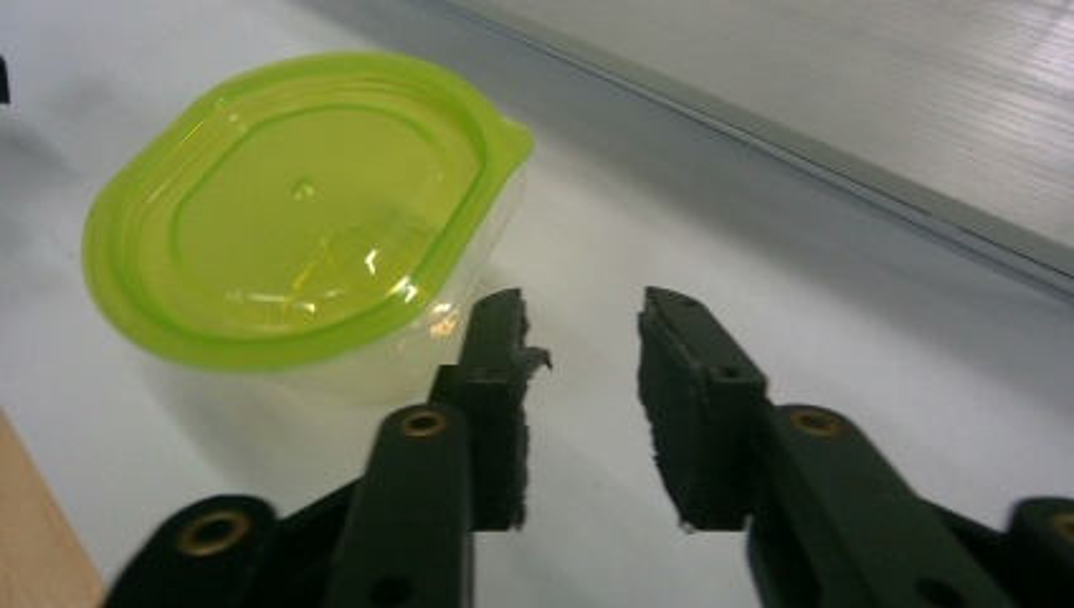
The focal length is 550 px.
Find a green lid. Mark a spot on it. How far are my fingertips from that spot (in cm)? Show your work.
Where the fingertips would meet: at (579, 335), depth ~ 11.2 cm
Green lid: at (284, 221), depth ~ 14.3 cm
Ahead = object depth - fingertip depth = 14.3 - 11.2 = 3.1 cm
Right of the fingertips ~ -7.4 cm
Down from the fingertips ~ -2.8 cm
Total distance = sqrt(ahead**2 + right**2 + down**2) = sqrt(3.1**2 + (-7.4)**2 + (-2.8)**2) = 8.5 cm
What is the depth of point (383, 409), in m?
0.17
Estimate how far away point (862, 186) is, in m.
0.19
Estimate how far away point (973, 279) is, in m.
0.17
